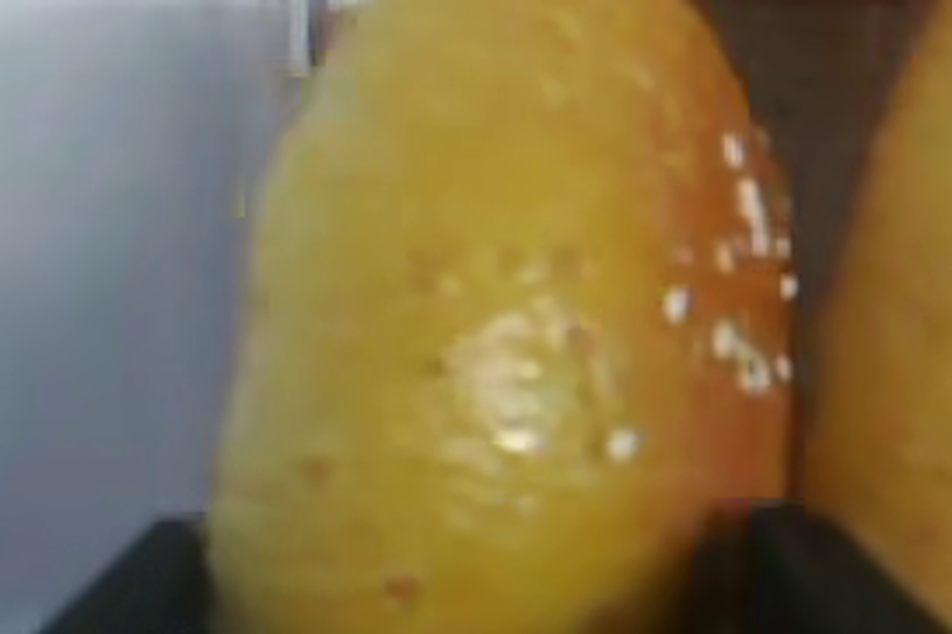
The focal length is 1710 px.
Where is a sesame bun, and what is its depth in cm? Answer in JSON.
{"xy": [491, 390], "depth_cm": 10.4}
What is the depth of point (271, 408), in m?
0.11
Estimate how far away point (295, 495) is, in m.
0.10
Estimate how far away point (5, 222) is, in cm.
17.1
